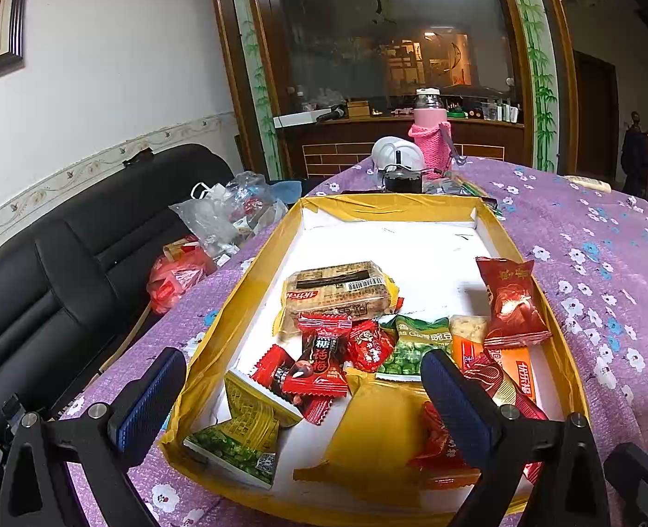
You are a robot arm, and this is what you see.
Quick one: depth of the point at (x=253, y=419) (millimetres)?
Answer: 127 mm.
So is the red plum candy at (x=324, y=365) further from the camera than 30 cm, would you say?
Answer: Nope.
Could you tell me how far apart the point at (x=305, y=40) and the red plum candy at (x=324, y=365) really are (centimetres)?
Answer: 164.3 cm.
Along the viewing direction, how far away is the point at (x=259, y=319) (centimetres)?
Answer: 23.7 cm.
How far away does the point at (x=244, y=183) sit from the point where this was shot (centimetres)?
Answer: 111.1 cm.
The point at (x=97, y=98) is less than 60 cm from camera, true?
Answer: Nope.
